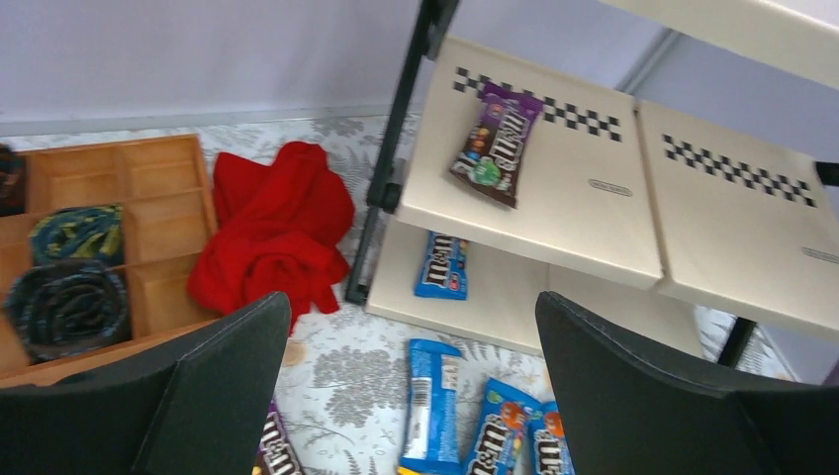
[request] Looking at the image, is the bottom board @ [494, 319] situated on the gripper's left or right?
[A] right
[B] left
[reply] [A] right
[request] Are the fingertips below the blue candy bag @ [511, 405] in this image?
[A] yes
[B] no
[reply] [B] no
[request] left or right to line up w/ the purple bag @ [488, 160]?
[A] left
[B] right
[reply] [B] right
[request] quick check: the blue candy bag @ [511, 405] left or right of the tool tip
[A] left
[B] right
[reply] [B] right
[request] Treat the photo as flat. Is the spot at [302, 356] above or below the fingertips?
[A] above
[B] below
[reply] [B] below
